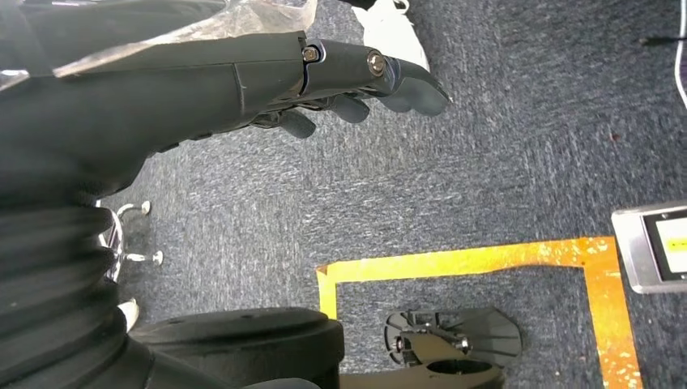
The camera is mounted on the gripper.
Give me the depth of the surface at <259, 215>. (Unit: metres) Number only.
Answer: 0.919
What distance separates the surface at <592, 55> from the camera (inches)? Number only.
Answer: 22.3
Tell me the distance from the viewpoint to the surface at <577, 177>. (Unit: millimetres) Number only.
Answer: 546
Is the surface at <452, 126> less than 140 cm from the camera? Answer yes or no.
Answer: yes
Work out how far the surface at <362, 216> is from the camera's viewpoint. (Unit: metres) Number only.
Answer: 0.745
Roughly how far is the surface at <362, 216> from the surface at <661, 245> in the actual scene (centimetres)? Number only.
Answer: 48.1
